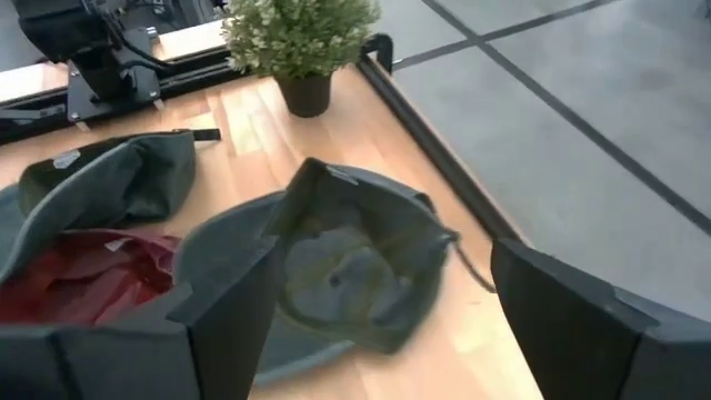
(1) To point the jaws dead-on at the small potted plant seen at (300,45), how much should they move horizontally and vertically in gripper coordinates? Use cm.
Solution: Aligning the claw with the small potted plant seen at (300,45) in the gripper frame takes 6.7 centimetres to the left and 7.3 centimetres up.
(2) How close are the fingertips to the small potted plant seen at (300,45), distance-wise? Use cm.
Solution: Measured from the fingertips, the small potted plant seen at (300,45) is 32.8 centimetres away.
